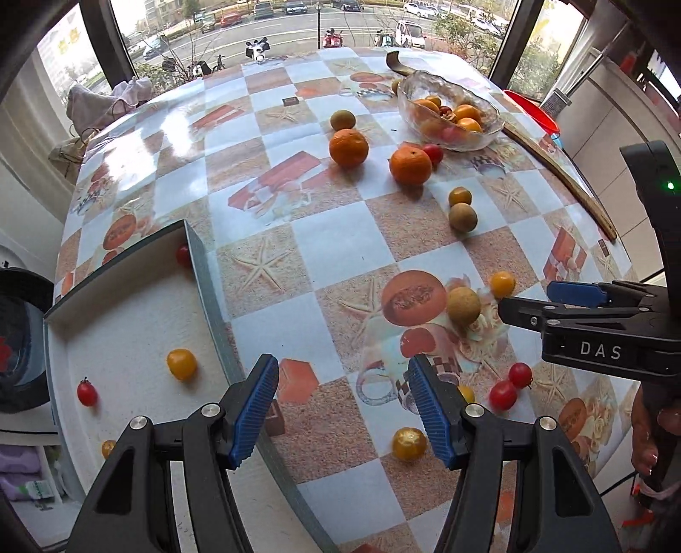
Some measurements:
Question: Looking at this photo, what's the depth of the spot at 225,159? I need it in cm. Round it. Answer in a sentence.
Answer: Relative to the camera, the spot at 225,159 sits at a depth of 23 centimeters.

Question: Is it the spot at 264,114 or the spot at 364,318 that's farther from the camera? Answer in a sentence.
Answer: From the camera's viewpoint, the farther of the spot at 264,114 and the spot at 364,318 is the spot at 264,114.

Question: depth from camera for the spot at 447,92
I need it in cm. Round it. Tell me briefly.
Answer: The spot at 447,92 sits 25 centimeters from the camera.

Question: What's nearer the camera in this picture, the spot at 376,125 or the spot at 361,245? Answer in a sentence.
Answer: Of the spot at 361,245 and the spot at 376,125, the one nearer the lens is the spot at 361,245.

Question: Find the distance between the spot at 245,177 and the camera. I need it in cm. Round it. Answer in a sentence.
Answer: The camera is separated from the spot at 245,177 by 22 centimeters.

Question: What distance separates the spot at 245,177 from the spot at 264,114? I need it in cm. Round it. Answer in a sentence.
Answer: Measured in 3D, the distance from the spot at 245,177 to the spot at 264,114 is 11 centimeters.

